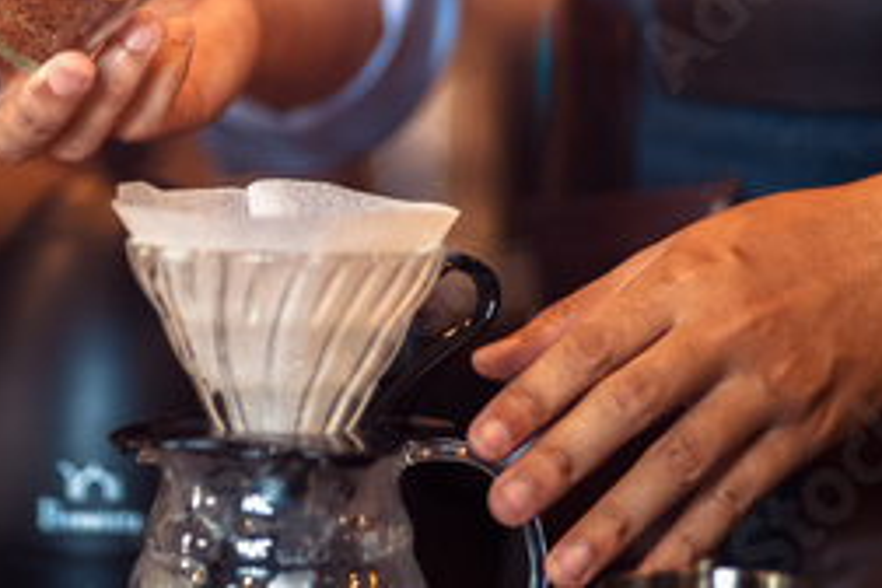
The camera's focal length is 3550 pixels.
I need the length of the paper coffee filter at column 281, row 218. about 10.7 centimeters
How far from the camera would you say the paper coffee filter at column 281, row 218 is? about 112.3 centimeters
